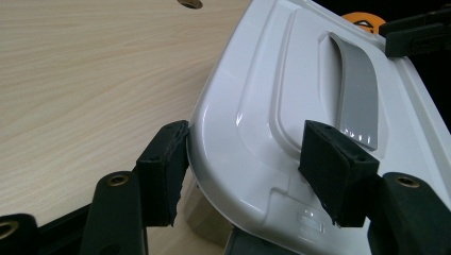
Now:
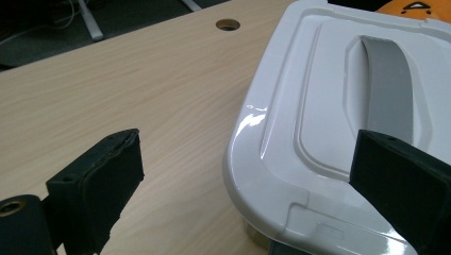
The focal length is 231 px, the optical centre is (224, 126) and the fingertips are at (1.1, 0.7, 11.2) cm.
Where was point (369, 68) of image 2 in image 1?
[342, 61]
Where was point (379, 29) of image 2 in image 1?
[343, 31]
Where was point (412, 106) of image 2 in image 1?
[377, 105]
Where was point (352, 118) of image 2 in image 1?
[325, 105]
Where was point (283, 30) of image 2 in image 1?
[259, 6]
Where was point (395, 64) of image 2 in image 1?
[363, 63]
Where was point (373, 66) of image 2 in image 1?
[344, 59]
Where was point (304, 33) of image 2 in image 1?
[279, 15]
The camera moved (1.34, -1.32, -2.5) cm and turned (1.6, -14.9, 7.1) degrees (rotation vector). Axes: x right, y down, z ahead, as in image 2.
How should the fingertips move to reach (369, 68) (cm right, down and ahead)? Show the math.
Same point in image 1: (342, 61)
Lens distortion: small
Corrected for the turn = (342, 61) rotated by (-1.6, 14.9, -7.1) degrees = (419, 36)
Disparity in x = 419 - 369 = 50 px
Pixels from centre = 419 - 224 = 195 px
Depth = (focal length * move right - pixels from centre * move ahead) / disparity = (231 * 1.34 - 195 * (-2.5)) / 50 = (309.54 - (-487.5)) / 50 = 797.04 / 50 = 15.9 cm
Right of the camera ~ 10.1 cm
Down from the camera ~ -4.1 cm
Offset = (right, down, depth) - fingertips = (10.1, -4.1, 15.9) - (1.1, 0.7, 11.2) = (9.0, -4.8, 4.7) cm
Between the fingers? no
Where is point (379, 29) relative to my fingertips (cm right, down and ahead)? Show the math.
Same point in image 1: (343, 31)
Lens distortion: small
Corrected for the turn = (343, 31) rotated by (-1.6, 14.9, -7.1) degrees = (415, 1)
Disparity in x = 415 - 379 = 36 px
Pixels from centre = 415 - 224 = 191 px
Depth = (focal length * move right - pixels from centre * move ahead) / disparity = (231 * 1.34 - 191 * (-2.5)) / 36 = (309.54 - (-477.5)) / 36 = 787.04 / 36 = 21.9 cm
Right of the camera ~ 14.9 cm
Down from the camera ~ -9.4 cm
Offset = (right, down, depth) - fingertips = (14.9, -9.4, 21.9) - (1.1, 0.7, 11.2) = (13.8, -10.1, 10.7) cm
Between the fingers? no
